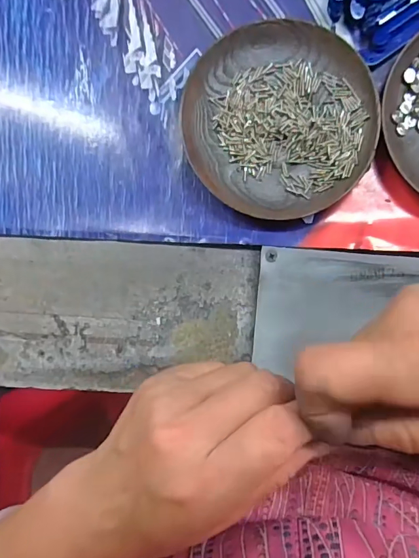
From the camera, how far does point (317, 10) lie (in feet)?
0.892

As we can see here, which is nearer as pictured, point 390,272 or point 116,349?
point 390,272

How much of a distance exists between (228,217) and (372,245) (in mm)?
94

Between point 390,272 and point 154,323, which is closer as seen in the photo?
point 390,272

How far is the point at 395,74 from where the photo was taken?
0.823 feet

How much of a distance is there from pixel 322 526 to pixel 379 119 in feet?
0.845

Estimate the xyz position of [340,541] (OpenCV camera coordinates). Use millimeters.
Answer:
(82, 165, 237)

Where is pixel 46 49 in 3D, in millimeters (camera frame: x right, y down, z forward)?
(-100, -144, 297)

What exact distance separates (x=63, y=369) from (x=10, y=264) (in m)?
0.076

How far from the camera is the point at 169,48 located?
0.939 feet

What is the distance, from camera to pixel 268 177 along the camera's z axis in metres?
0.266

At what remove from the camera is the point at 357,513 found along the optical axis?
291 millimetres

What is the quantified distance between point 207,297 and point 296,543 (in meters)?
0.166

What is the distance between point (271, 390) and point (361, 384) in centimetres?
4.5

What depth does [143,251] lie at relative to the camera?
0.927ft

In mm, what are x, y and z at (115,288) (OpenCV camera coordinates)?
(-60, 8, 285)

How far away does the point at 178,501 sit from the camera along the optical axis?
14.7cm

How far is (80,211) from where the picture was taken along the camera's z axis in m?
0.289

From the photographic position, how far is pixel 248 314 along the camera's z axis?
0.272 meters

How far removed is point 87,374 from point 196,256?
4.23 inches
